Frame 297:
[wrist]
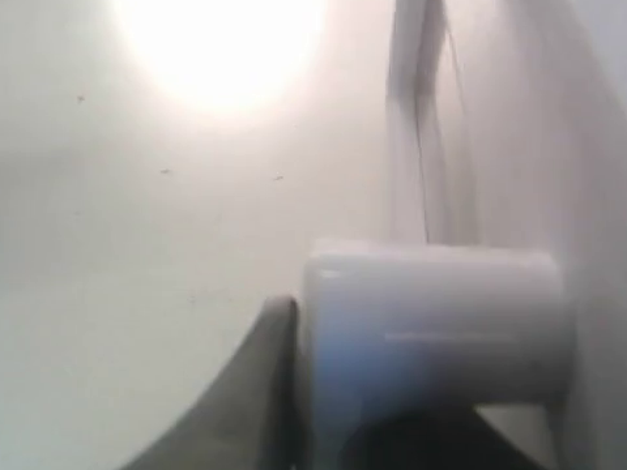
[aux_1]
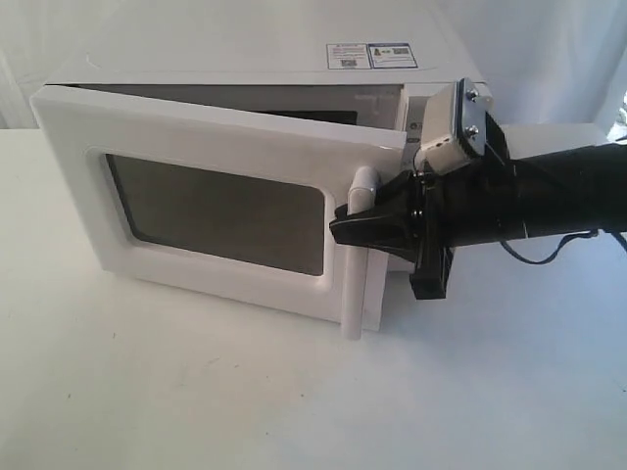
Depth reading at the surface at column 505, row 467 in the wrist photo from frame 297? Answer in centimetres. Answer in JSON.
{"estimate_cm": 7}

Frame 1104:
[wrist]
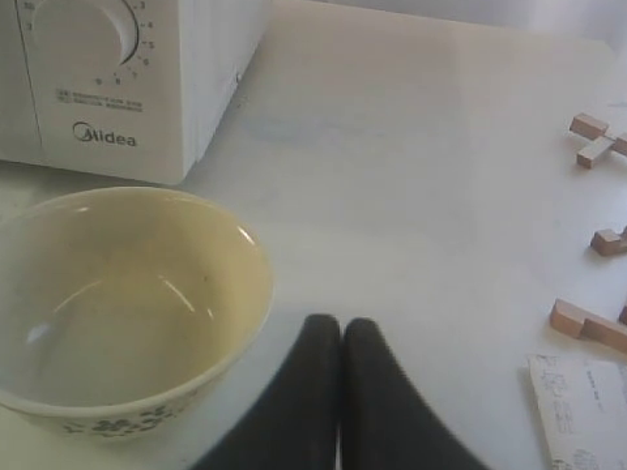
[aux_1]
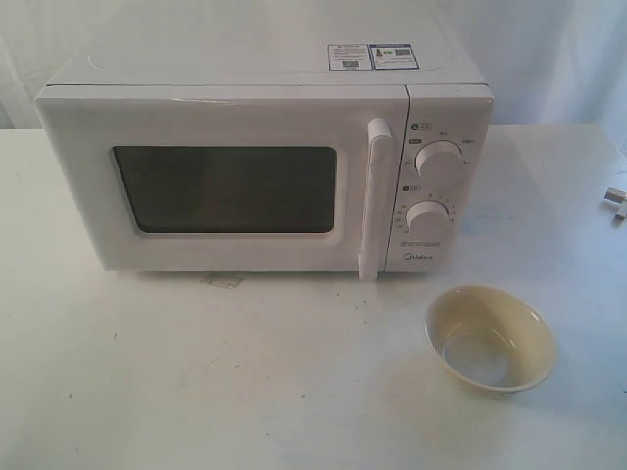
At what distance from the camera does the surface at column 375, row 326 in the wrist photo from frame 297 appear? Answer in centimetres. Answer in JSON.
{"estimate_cm": 8}

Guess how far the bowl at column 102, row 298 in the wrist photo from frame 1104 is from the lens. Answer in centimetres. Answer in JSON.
{"estimate_cm": 33}

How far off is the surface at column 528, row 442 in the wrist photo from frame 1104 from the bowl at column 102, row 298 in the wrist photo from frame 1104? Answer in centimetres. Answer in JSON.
{"estimate_cm": 21}

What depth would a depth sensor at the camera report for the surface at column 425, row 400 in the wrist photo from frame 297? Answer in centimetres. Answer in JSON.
{"estimate_cm": 8}

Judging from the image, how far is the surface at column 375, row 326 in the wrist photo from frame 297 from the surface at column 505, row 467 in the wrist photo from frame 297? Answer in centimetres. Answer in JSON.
{"estimate_cm": 2}

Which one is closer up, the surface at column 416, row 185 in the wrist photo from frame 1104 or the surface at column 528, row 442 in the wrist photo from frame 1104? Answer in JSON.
{"estimate": "surface at column 528, row 442 in the wrist photo from frame 1104"}

